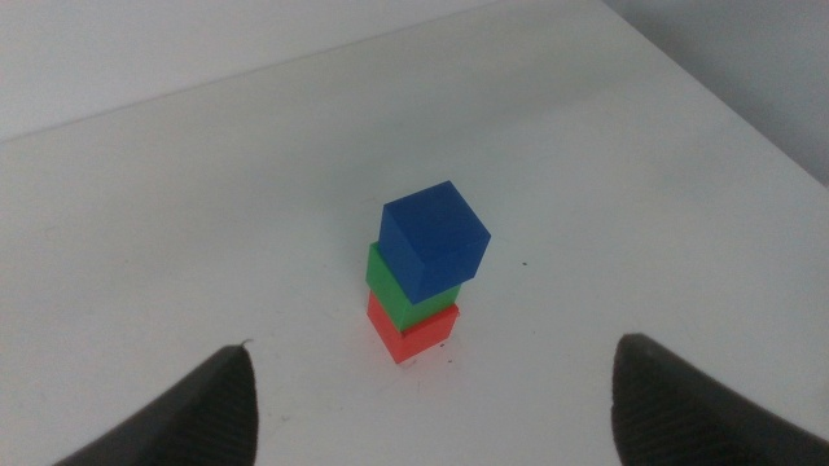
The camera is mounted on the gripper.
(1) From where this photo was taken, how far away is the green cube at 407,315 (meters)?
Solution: 0.405
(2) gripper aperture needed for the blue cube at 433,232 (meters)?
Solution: 0.066
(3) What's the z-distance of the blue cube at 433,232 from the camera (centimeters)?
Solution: 36.0
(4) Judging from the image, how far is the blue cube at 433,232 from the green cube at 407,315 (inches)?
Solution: 2.9
